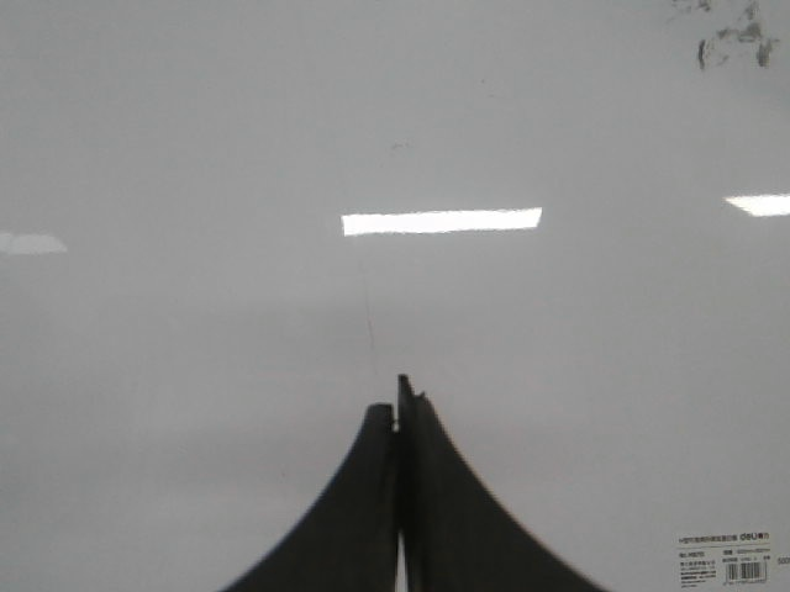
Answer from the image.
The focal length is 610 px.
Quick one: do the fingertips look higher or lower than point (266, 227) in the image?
lower
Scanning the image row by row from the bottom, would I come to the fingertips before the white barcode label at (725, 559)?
no
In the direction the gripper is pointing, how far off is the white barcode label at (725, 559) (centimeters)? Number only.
13.3
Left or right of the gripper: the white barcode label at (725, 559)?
right
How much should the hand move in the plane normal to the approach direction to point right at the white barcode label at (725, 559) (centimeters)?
15.7 to the right, then 15.8 down
